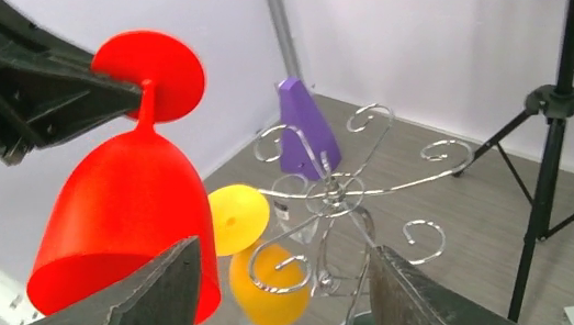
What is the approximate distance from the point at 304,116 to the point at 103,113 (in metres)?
0.59

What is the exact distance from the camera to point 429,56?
36.18 inches

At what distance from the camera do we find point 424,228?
796 millimetres

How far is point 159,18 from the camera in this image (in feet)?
3.13

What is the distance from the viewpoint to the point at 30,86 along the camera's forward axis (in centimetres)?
30.4

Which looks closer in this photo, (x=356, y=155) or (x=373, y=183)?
(x=373, y=183)

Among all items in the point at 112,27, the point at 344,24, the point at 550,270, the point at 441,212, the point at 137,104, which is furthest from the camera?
the point at 344,24

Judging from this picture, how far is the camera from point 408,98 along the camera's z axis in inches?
40.18

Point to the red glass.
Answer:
(124, 216)

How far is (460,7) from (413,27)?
0.358ft

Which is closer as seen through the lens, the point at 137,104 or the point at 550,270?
the point at 137,104

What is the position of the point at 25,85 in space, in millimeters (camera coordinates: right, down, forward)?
(-165, -48, 303)

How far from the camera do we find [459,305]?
0.295 feet

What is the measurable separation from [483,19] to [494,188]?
0.937 feet

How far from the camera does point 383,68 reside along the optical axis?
1.02 meters

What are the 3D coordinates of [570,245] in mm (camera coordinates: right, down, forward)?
(427, 125, 700)

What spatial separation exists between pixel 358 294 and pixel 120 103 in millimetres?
501

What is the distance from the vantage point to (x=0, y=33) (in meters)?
0.30
